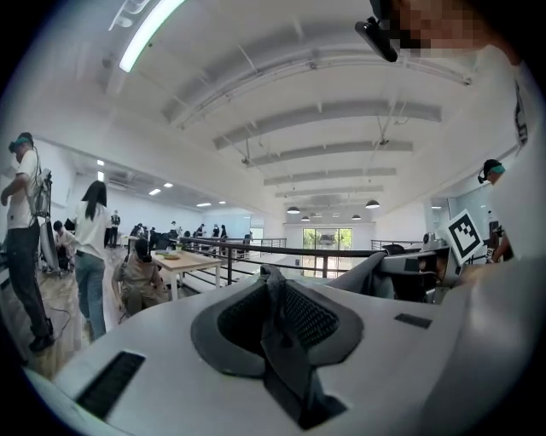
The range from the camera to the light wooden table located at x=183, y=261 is 143.1 cm.
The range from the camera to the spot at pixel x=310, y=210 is 633.2 cm.
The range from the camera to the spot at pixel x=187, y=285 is 203.5 cm.
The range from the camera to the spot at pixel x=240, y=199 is 438.4 cm.
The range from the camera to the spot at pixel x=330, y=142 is 317.9 cm.
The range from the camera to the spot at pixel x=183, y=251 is 210.5 cm.
